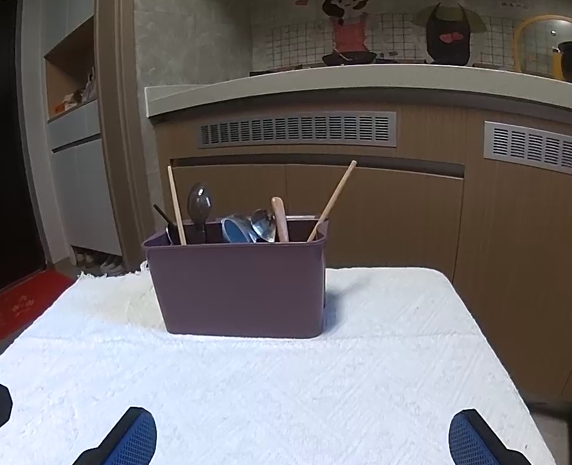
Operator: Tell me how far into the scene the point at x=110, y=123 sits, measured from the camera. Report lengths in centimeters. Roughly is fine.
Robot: It's about 108cm away.
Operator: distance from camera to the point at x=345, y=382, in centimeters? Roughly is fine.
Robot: Close to 29cm.
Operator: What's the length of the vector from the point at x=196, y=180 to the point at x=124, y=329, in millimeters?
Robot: 785mm
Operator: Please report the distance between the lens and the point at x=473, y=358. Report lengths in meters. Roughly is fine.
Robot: Somewhere near 0.30m.
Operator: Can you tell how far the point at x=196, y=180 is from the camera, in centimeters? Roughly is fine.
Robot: Maybe 112cm.
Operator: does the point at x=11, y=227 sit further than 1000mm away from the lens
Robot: yes
